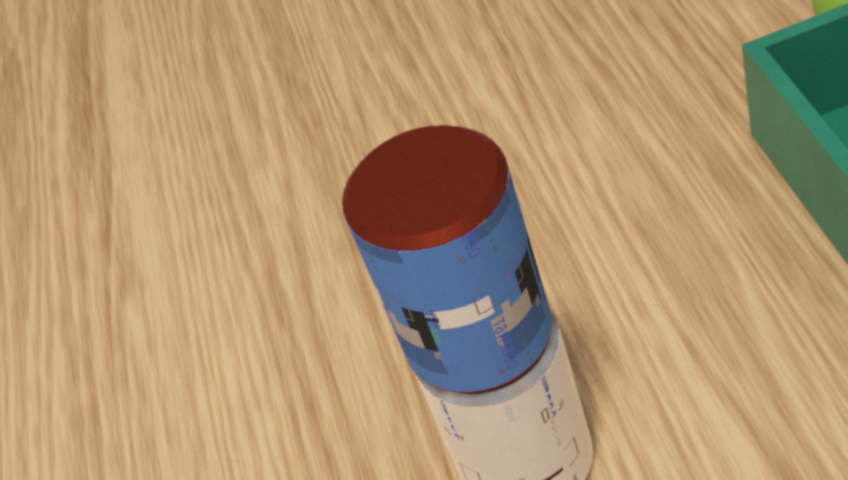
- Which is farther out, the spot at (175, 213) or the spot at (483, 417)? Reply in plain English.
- Farther: the spot at (175, 213)
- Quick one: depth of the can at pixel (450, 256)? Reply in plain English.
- Roughly 53.9 cm from the viewpoint.
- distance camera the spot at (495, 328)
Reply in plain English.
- Close to 57.8 cm.
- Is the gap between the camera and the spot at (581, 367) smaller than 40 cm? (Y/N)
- N
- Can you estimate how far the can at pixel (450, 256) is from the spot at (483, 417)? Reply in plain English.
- Just about 11.1 cm.
